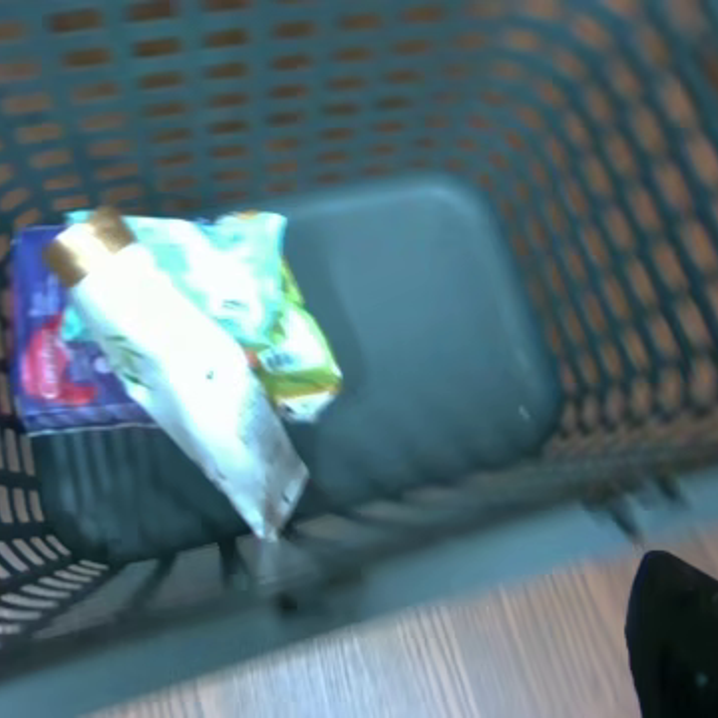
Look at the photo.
1. Scrolling through this picture from its upper end, which of the green packet located at <220, 258> or the purple pack do you come across first?
the green packet
2. Were the photo printed and hung upside down on a wall, which of the green packet located at <220, 258> or the purple pack would be seen nearer the ceiling?
the purple pack
3. Would a gripper nudging the purple pack straight to the image's vertical midline push it left or right?
right
4. Suppose someone nudged the purple pack closer to the gripper. In the camera's view, would it shift right or left?
right
5. Poking the green packet located at <220, 258> so it moves toward the image's vertical centre line: right or left side?
left
